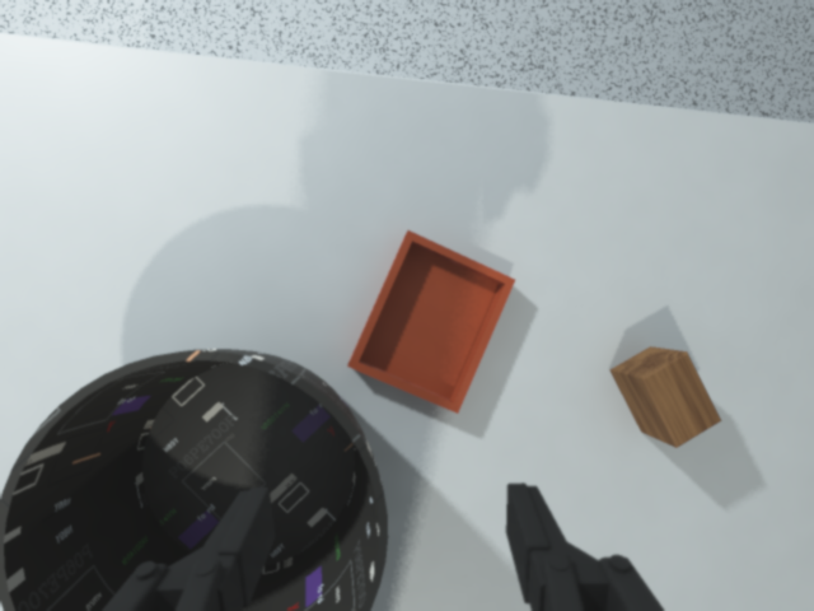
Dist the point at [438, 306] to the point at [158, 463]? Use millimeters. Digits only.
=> 203
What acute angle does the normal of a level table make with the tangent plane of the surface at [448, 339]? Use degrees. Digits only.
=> 90
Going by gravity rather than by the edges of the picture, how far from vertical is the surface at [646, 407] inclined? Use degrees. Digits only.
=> 0
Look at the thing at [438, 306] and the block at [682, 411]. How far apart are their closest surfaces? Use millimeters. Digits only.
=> 91
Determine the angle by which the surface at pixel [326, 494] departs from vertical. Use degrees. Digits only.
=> 90
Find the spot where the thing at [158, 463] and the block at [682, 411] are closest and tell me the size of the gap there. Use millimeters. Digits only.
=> 173
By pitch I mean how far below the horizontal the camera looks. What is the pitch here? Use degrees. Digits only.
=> 84
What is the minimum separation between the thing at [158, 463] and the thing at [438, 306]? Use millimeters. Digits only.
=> 16
